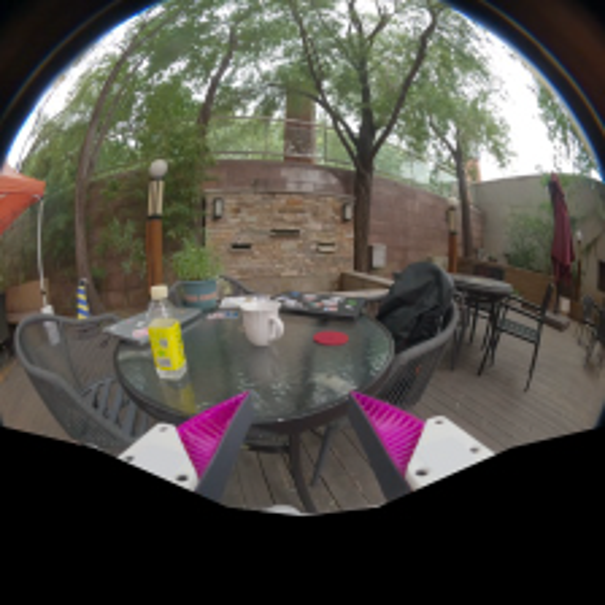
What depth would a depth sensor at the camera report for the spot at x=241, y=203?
Around 11.1 ft.
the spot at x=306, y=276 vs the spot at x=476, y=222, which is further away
The spot at x=476, y=222 is further away.
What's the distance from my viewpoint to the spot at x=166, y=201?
That's 8.0 ft.
